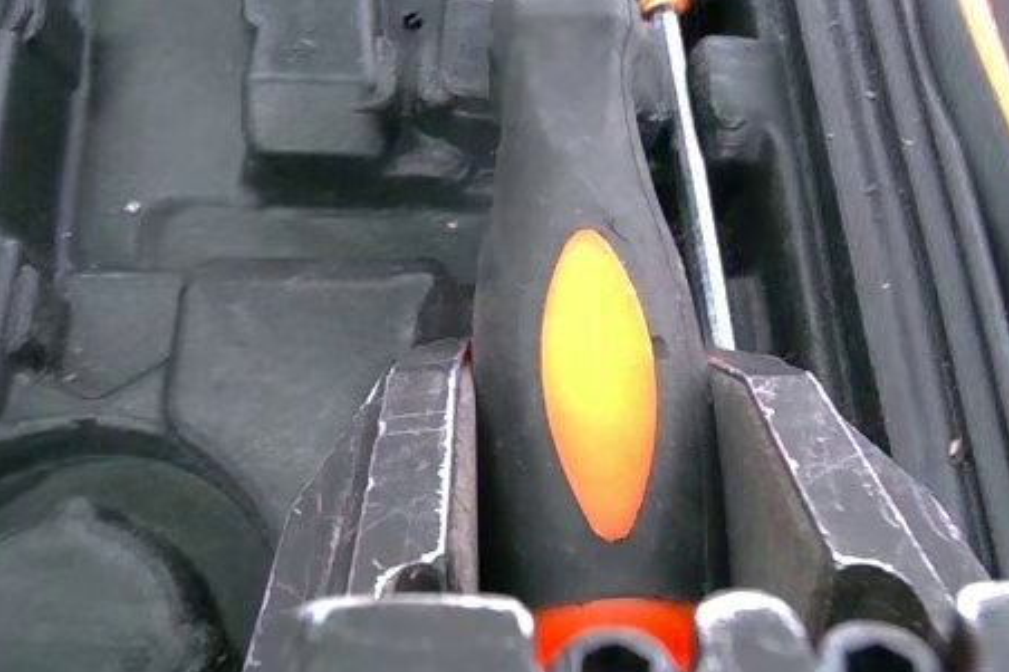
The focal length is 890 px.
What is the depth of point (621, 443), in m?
0.08
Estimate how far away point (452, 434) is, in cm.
7.7
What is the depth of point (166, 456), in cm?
11.1
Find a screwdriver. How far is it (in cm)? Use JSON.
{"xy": [597, 376], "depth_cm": 8.2}
